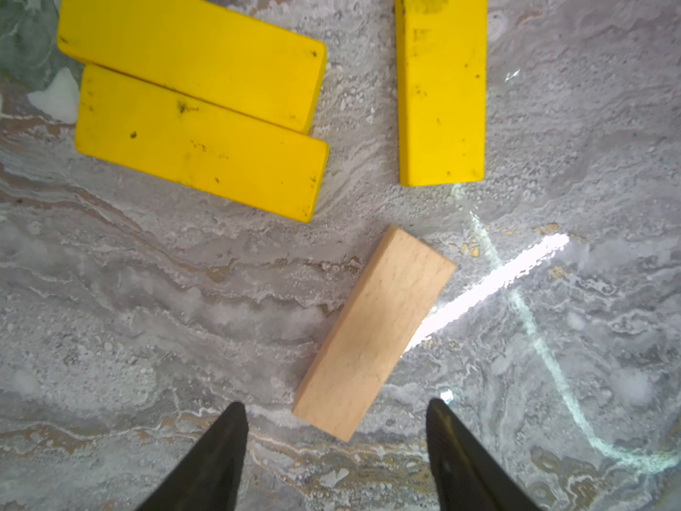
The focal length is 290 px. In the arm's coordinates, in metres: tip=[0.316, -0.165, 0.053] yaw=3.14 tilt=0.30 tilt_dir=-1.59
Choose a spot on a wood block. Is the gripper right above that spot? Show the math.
Wood block: at (373, 331)
Going straight down, the gripper lands at: (337, 362)
Gap right in the image: about 0.016 m
Gap up in the image: about 0.014 m
Image right, in the arm's axes = (cos(yaw), sin(yaw)) = (cos(3.14), sin(3.14)) = (-1.000, 0.002)
Image up, in the arm's axes = (-sin(yaw), cos(yaw)) = (-0.002, -1.000)
Move = gap right * image right + gap up * image up = 0.016 * (-1.000, 0.002) + 0.014 * (-0.002, -1.000) = (-0.016, -0.014) m
Target = tip + move = (0.316, -0.165) + (-0.016, -0.014) = (0.300, -0.179) m
Distance to move = sqrt((-0.016)^2 + (-0.014)^2) = 0.021 m
Lined up (within 0.02 m)? 0.021 >= 0.02, so no
